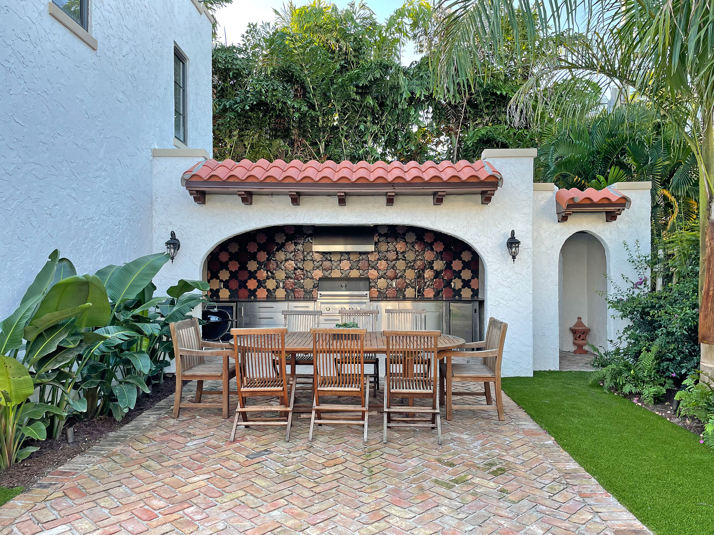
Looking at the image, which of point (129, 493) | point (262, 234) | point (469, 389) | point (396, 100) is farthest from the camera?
point (396, 100)

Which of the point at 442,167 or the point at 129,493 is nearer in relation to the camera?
the point at 129,493

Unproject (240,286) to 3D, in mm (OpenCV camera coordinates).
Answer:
(-2299, 384, 9281)

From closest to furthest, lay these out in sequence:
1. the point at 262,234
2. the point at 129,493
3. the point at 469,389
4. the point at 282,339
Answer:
the point at 129,493 < the point at 282,339 < the point at 469,389 < the point at 262,234

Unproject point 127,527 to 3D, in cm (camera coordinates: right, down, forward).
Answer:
(-146, 166, 300)

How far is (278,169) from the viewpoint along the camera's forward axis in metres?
7.10

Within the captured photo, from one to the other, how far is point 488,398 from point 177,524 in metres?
3.65

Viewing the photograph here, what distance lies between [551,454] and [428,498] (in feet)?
4.86

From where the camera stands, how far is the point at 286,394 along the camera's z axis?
184 inches

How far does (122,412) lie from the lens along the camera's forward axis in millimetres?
4879

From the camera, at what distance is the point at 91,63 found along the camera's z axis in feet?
18.7

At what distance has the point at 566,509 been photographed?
324 centimetres

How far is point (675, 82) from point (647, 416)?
3617 mm

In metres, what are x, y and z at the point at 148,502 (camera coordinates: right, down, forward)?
(-1.48, 1.66, 3.33)

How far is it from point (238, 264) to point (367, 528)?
6969 mm

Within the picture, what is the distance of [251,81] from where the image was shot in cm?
1509

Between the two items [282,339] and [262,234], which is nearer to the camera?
[282,339]

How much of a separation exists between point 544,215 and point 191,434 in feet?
20.5

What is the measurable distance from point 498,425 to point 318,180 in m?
4.04

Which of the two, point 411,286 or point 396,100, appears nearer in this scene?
point 411,286

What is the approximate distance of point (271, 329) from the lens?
452 centimetres

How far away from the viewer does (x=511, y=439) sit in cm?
461

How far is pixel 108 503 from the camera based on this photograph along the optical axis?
3314mm
